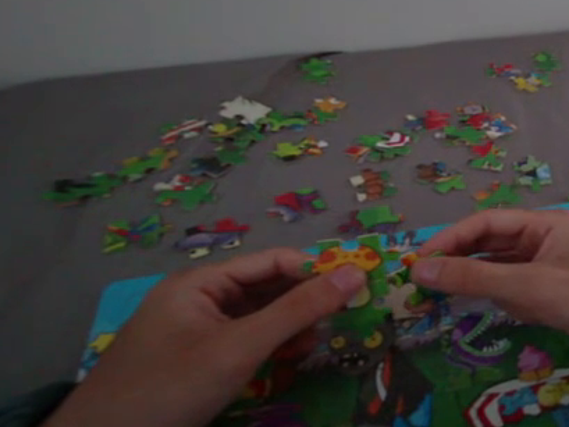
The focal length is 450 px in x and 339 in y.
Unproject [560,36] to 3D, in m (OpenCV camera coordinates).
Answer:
(0.266, -0.244, 0.378)

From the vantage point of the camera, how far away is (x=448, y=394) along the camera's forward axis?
244 mm

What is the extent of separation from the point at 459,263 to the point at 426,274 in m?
0.017

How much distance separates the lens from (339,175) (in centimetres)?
34.8

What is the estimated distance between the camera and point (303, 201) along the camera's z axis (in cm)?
34.2

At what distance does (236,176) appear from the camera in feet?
1.199

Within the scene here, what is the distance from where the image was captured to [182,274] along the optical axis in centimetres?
23.1

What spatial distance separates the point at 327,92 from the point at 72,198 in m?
0.200

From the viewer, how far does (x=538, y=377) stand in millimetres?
234

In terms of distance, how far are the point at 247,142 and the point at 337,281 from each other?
0.213 m

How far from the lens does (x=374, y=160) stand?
1.141 feet

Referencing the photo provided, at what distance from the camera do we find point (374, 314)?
223 mm

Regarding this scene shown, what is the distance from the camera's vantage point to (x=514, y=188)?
1.002 ft

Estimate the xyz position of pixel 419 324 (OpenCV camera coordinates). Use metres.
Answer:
(0.074, 0.087, 0.269)

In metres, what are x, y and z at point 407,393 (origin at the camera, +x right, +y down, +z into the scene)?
(0.063, 0.124, 0.251)
